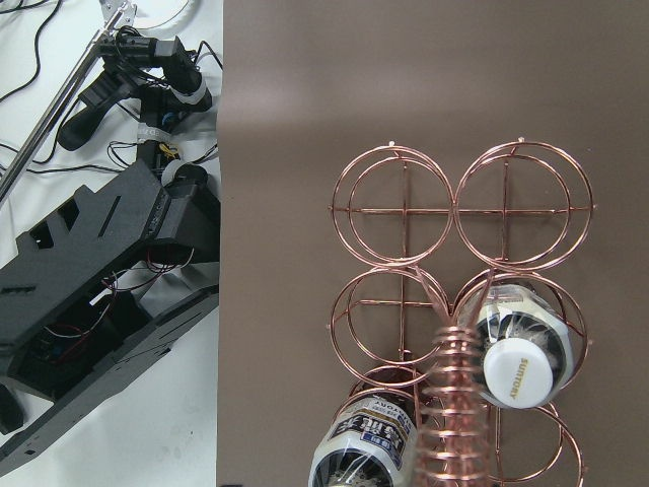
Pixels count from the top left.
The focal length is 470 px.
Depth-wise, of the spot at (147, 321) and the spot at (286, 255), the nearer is the spot at (286, 255).
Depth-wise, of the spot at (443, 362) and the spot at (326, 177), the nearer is the spot at (443, 362).
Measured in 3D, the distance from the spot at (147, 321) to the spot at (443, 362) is 44 cm.
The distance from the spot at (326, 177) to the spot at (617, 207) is 26 cm.
